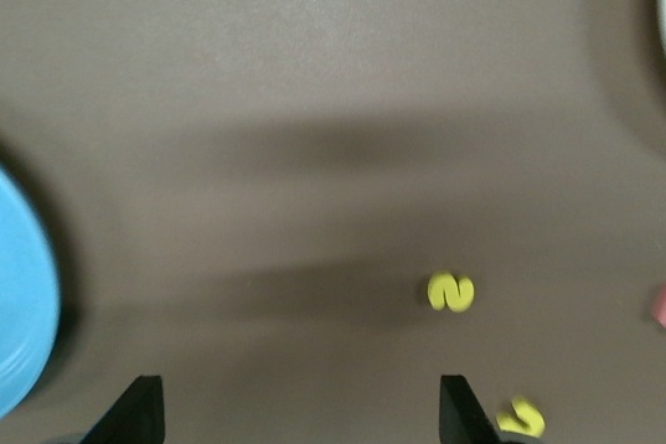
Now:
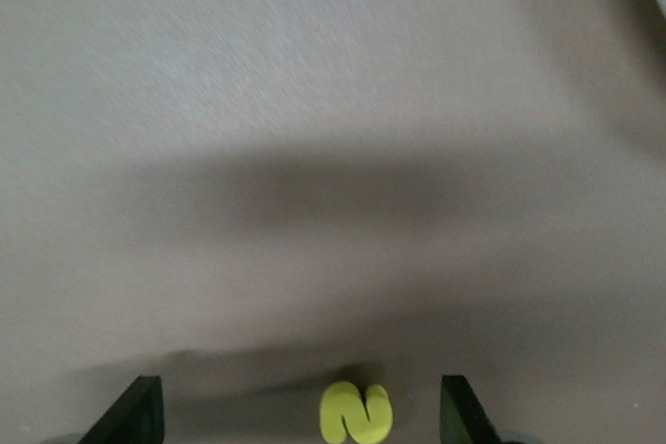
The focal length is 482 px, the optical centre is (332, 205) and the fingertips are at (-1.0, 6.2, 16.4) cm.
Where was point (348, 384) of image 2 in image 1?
[447, 272]
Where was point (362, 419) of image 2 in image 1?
[455, 294]
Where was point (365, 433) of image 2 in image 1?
[455, 303]
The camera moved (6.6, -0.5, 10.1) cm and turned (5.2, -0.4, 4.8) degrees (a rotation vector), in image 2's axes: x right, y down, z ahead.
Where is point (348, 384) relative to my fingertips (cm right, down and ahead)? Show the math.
In image 1: (447, 272)
Lens distortion: small
Corrected for the turn = (447, 272) rotated by (-5.2, 0.4, -4.8) degrees = (460, 307)
Shift in x = 460 − 348 = 112 px
Pixels from centre = 460 − 332 = 128 px
Depth = (focal length × move right − pixels from centre × move ahead) ÷ shift = (482 × 6.6 − 128 × 10.1) ÷ 112 = (3181.2 − 1292.8) ÷ 112 = 1888.4 ÷ 112 = 16.9 cm
Right of the camera = (x − centre x) × depth ÷ focal length = (348 − 332) × 16.9 ÷ 482 = 0.6 cm
Down from the camera = (y − centre y) × depth ÷ focal length = (384 − 205) × 16.9 ÷ 482 = 6.3 cm
From the fingertips = (right, down, depth) − fingertips = (0.6, 6.3, 16.9) − (-1.0, 6.2, 16.4) = (1.6, 0.1, 0.5) cm
Is that point where the fingertips would close? yes
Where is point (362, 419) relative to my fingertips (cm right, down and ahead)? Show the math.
In image 1: (455, 294)
Lens distortion: small
Corrected for the turn = (455, 294) rotated by (-5.2, 0.4, -4.8) degrees = (470, 329)
Shift in x = 470 − 362 = 108 px
Pixels from centre = 470 − 332 = 138 px
Depth = (focal length × move right − pixels from centre × move ahead) ÷ shift = (482 × 6.6 − 138 × 10.1) ÷ 108 = (3181.2 − 1393.8) ÷ 108 = 1787.4 ÷ 108 = 16.6 cm
Right of the camera = (x − centre x) × depth ÷ focal length = (362 − 332) × 16.6 ÷ 482 = 1.0 cm
Down from the camera = (y − centre y) × depth ÷ focal length = (419 − 205) × 16.6 ÷ 482 = 7.4 cm
From the fingertips = (right, down, depth) − fingertips = (1.0, 7.4, 16.6) − (-1.0, 6.2, 16.4) = (2.0, 1.2, 0.2) cm
Is that point where the fingertips would close? maybe
